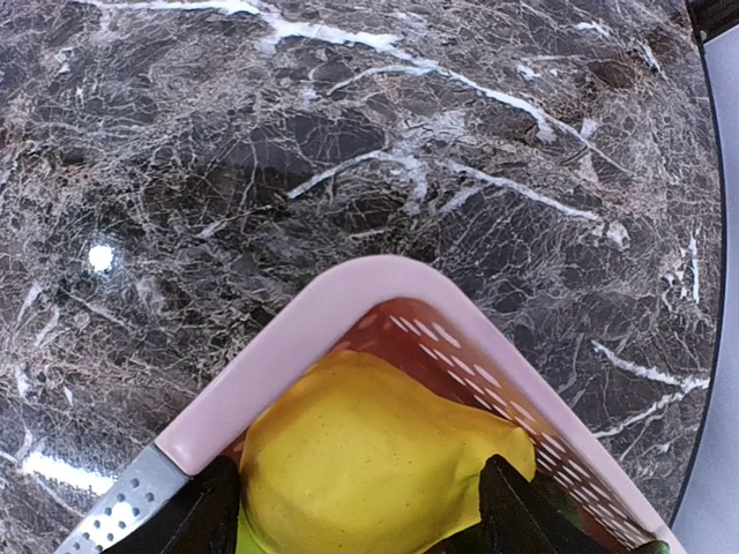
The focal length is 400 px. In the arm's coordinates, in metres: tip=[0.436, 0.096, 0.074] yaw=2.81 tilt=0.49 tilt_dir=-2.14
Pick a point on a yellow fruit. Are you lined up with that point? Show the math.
Yellow fruit: at (363, 464)
Where the gripper would land: (360, 478)
Gap right in the image ≈ 0.000 m
Gap up in the image ≈ 0.007 m
Image right, in the arm's axes = (cos(yaw), sin(yaw)) = (cos(2.81), sin(2.81)) = (-0.946, 0.326)
Image up, in the arm's axes = (-sin(yaw), cos(yaw)) = (-0.326, -0.946)
Move = gap right * image right + gap up * image up = 0.000 * (-0.946, 0.326) + 0.007 * (-0.326, -0.946) = (-0.002, -0.007) m
Goal = tip + move = (0.436, 0.096) + (-0.002, -0.007) = (0.434, 0.089) m
Distance to move = sqrt((-0.002)^2 + (-0.007)^2) = 0.007 m
Lined up (within 0.02 m)? 0.007 < 0.02, so yes
